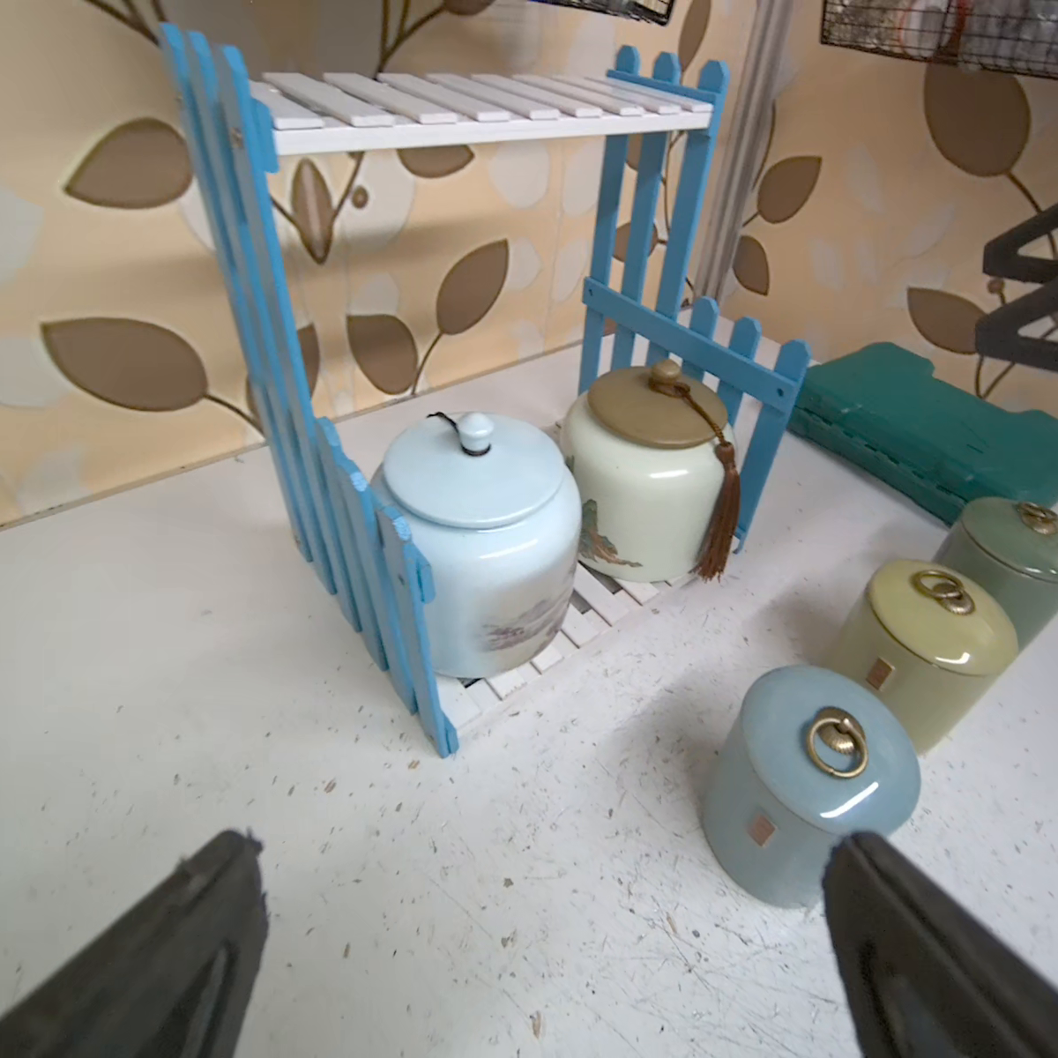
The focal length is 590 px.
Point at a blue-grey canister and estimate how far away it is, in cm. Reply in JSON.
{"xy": [819, 777], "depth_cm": 25.2}
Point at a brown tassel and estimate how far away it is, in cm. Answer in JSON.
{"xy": [725, 519], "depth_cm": 40.5}
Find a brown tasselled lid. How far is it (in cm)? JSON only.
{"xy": [649, 416], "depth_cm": 38.5}
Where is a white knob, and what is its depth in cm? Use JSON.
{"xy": [473, 428], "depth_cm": 30.6}
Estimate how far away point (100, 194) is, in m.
0.410
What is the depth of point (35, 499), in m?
0.473
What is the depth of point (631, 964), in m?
0.275
